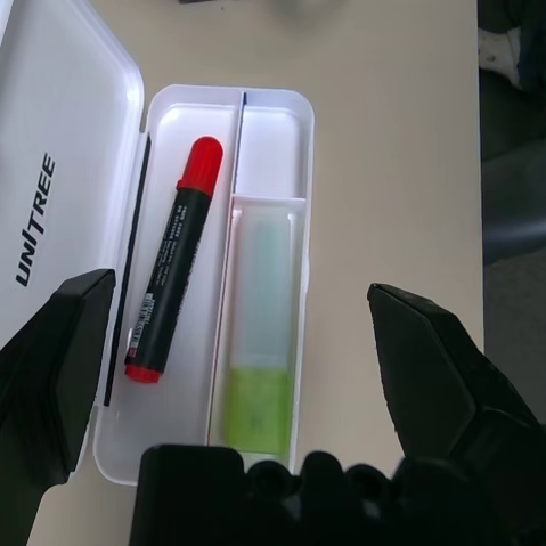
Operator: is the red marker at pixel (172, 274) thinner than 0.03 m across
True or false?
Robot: true
